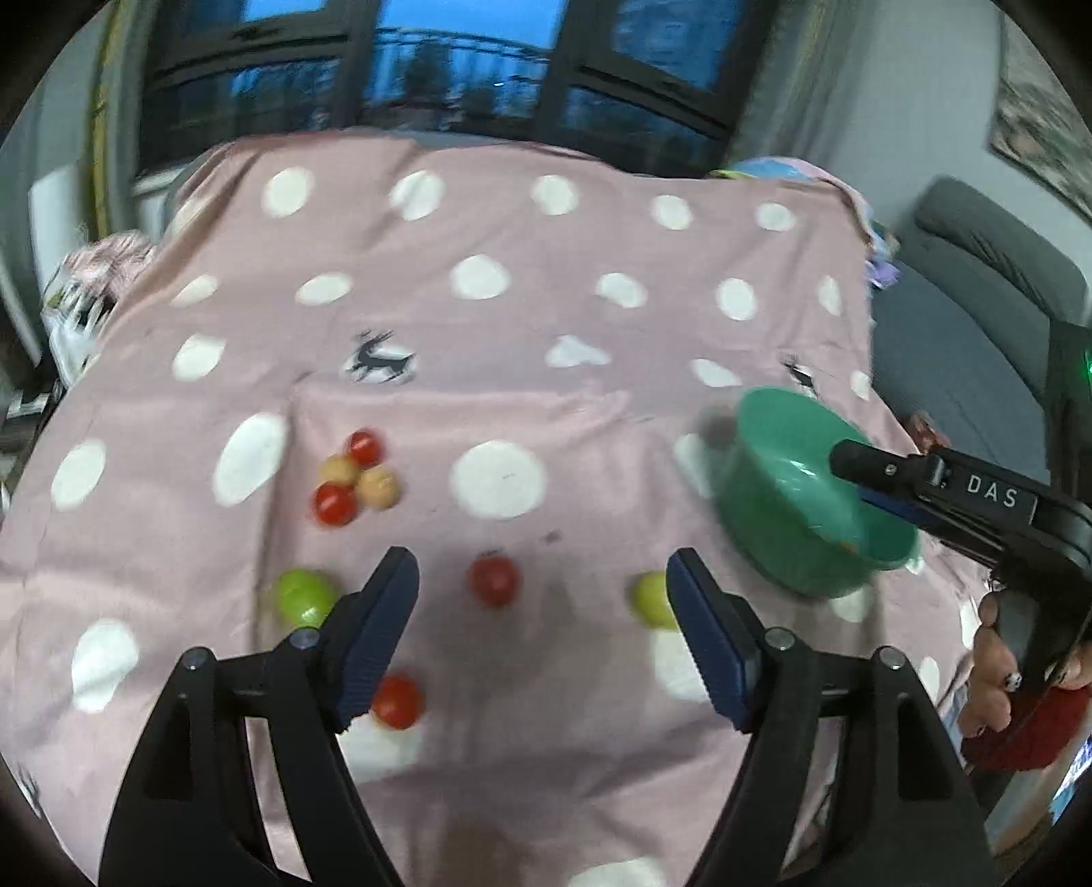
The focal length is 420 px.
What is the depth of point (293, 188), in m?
0.415
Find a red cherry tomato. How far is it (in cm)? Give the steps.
Position in the image: (493, 580)
Edge pixels: (475, 596), (515, 563)
Span in pixels = √((515 - 475)² + (596 - 563)²) = 52 px
True span ≈ 2.9 cm
Depth = focal length · true span / span in pixels = 420 · 2.9 / 52 = 23.4 cm
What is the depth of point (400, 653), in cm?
19.7
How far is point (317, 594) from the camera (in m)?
0.181
